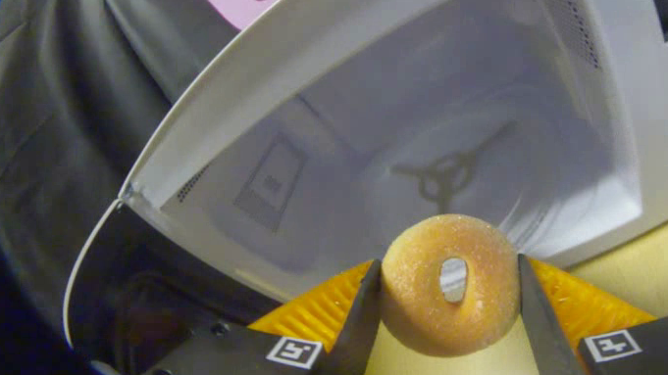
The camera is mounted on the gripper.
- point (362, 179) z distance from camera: 365 millimeters
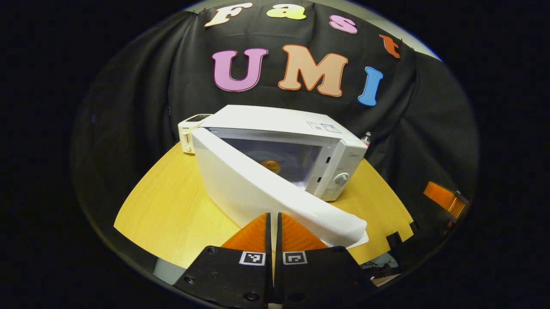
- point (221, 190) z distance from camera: 247 millimeters
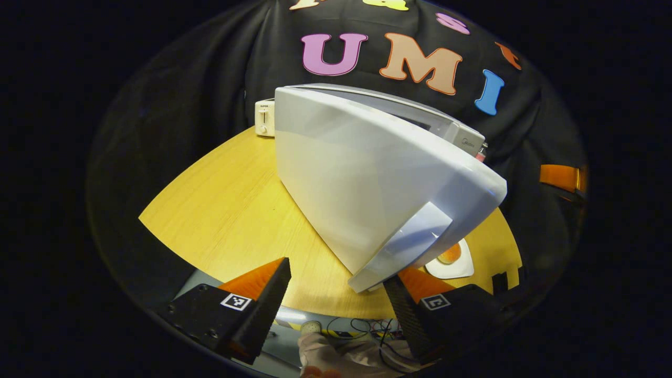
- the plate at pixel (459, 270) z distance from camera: 242 millimeters
